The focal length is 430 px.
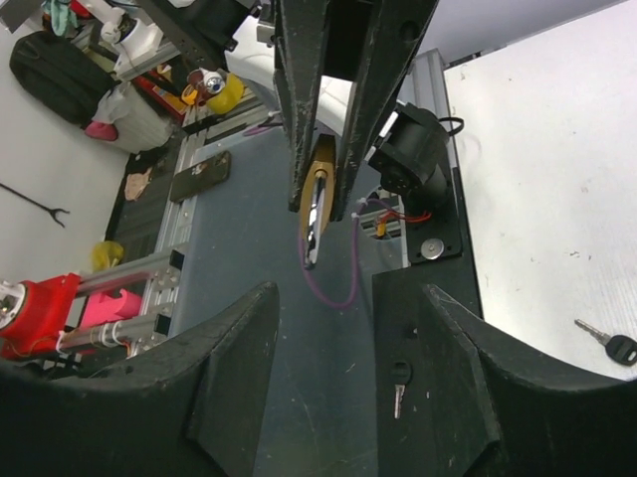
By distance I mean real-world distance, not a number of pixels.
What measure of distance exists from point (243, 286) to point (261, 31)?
520mm

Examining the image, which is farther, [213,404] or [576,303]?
[576,303]

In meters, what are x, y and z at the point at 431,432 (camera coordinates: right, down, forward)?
(0.119, 0.204, 0.444)

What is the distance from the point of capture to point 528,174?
0.52 meters

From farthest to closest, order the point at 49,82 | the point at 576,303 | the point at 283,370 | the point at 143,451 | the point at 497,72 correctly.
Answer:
1. the point at 49,82
2. the point at 497,72
3. the point at 283,370
4. the point at 576,303
5. the point at 143,451

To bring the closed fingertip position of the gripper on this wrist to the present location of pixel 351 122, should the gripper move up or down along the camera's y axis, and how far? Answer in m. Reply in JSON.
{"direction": "up", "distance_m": 0.065}

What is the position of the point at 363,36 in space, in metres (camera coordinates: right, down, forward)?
(0.019, -0.084, 0.178)

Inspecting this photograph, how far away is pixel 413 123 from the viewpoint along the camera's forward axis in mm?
470

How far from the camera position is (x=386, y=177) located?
1.640 ft

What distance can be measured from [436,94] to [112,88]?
85.85 inches

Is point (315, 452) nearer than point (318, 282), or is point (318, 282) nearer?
point (315, 452)

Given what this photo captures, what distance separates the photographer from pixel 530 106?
565 mm

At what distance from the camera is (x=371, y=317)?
54.7 cm

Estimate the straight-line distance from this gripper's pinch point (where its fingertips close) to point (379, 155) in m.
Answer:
0.35

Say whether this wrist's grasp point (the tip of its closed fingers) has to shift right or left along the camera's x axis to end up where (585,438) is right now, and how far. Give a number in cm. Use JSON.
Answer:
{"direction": "right", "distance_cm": 2.0}

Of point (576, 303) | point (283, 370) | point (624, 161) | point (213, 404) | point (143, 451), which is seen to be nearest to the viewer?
point (143, 451)

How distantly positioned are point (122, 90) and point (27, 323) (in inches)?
67.86

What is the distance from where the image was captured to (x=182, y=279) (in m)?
0.78

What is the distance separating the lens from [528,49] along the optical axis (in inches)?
24.09

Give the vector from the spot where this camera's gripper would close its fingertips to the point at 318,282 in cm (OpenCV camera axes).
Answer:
(-0.9, 4.5, 46.8)

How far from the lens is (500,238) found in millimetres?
505

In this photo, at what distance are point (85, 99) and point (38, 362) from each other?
1.77 meters

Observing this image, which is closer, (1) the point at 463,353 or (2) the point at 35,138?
(1) the point at 463,353

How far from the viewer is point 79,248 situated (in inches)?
91.32

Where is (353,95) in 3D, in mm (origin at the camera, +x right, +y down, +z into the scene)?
(14, -56, 170)

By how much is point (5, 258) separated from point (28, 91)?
82.0 centimetres
